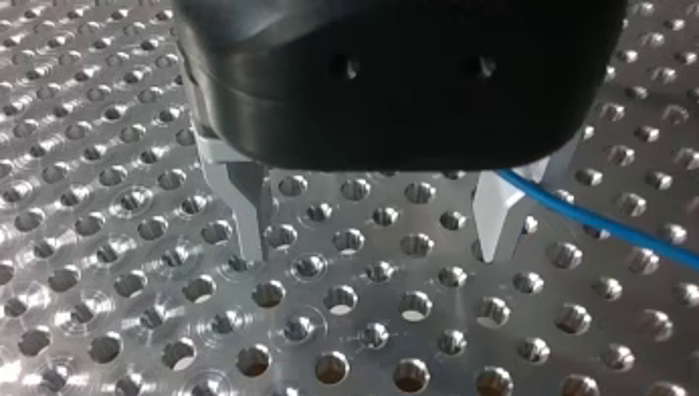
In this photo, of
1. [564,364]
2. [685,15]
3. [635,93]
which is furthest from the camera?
[685,15]

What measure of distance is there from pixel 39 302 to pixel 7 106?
0.305ft

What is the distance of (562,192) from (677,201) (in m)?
0.033

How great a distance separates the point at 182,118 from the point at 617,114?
14.9 centimetres

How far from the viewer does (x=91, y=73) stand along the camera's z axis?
240mm

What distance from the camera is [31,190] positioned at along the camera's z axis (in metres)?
0.199

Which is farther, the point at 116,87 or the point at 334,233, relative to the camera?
the point at 116,87

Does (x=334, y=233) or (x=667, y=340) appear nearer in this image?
(x=667, y=340)

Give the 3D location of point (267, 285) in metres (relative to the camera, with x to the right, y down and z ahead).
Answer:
(-0.023, 0.025, 0.174)

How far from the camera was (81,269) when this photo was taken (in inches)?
7.04

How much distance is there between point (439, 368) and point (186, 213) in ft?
0.297

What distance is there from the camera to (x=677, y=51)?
227 mm

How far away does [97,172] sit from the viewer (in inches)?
7.98

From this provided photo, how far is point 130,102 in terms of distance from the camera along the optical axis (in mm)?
225

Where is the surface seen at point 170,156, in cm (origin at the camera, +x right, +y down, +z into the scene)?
(-6.0, -1.4, 20.6)

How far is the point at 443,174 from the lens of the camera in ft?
0.640

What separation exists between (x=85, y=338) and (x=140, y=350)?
1.7 centimetres

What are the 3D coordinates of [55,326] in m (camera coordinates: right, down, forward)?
(-0.081, 0.036, 0.167)

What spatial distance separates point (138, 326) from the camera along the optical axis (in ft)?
0.543

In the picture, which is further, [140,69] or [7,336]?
[140,69]

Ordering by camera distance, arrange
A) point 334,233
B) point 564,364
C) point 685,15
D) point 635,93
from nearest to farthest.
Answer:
point 564,364, point 334,233, point 635,93, point 685,15

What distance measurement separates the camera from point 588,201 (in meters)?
0.186
